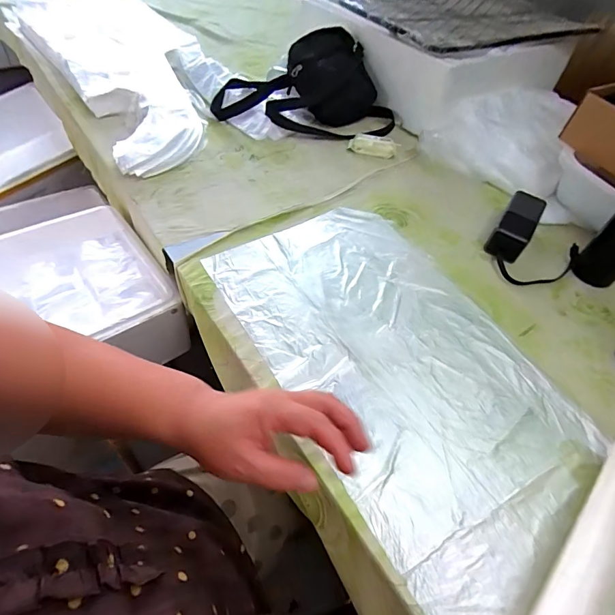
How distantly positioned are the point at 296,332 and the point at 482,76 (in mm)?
651

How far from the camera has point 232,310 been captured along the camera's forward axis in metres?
0.521

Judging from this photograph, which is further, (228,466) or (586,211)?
(586,211)

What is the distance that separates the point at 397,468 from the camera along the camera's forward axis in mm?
404

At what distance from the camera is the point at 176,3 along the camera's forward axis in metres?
1.290

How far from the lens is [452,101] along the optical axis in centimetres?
76.4

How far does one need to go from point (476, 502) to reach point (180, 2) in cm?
160.6

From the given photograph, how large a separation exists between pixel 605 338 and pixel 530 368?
0.135 m

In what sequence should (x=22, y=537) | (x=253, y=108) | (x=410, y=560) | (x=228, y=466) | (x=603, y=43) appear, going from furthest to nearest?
1. (x=603, y=43)
2. (x=253, y=108)
3. (x=410, y=560)
4. (x=228, y=466)
5. (x=22, y=537)

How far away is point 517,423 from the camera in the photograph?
447 millimetres

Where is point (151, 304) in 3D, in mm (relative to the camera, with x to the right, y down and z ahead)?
(-240, -5, 597)

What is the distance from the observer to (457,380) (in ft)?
1.566

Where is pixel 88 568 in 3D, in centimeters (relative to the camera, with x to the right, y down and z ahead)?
(-12.1, 14.5, 21.7)

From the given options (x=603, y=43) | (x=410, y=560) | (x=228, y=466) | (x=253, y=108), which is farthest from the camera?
(x=603, y=43)

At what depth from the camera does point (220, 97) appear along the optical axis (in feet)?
2.818

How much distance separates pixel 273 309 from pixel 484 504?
12.82 inches

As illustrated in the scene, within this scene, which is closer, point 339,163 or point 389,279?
point 389,279

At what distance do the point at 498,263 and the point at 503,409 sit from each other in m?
0.253

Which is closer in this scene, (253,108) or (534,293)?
(534,293)

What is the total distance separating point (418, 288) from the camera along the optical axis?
0.567m

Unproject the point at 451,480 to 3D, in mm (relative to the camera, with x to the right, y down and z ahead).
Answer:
(148, 178, 401)

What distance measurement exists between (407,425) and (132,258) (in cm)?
51.5

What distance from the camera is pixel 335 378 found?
0.462 meters
